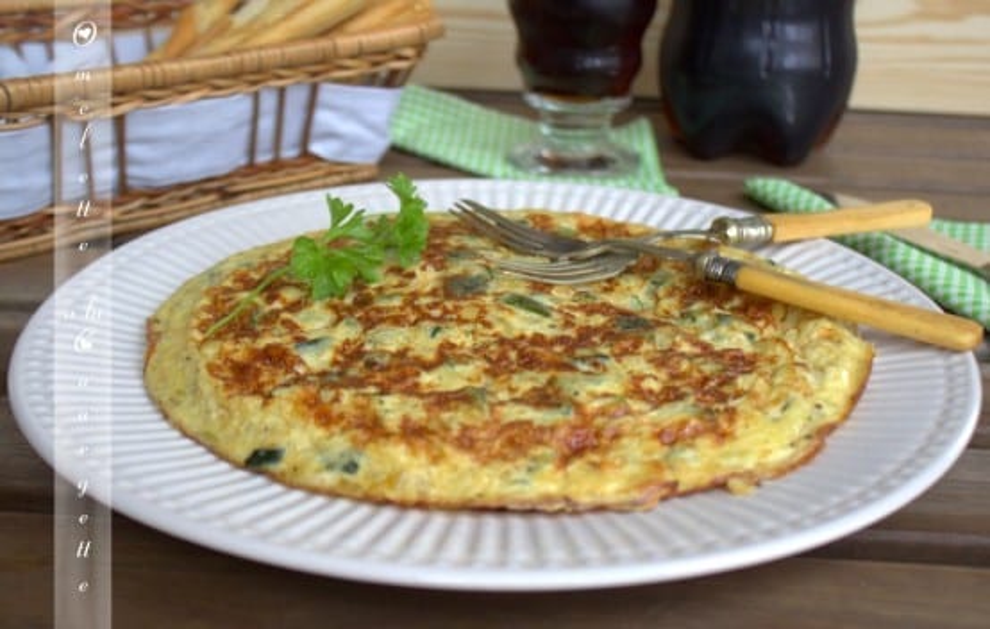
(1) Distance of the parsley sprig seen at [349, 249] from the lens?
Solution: Roughly 25.0 in
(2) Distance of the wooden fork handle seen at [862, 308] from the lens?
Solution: Roughly 24.2 in
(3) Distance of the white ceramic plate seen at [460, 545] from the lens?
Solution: Roughly 20.3 in
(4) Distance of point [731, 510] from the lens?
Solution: Roughly 21.1 in
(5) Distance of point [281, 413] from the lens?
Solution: Roughly 22.2 in
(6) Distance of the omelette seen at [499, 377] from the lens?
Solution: Roughly 22.9 in
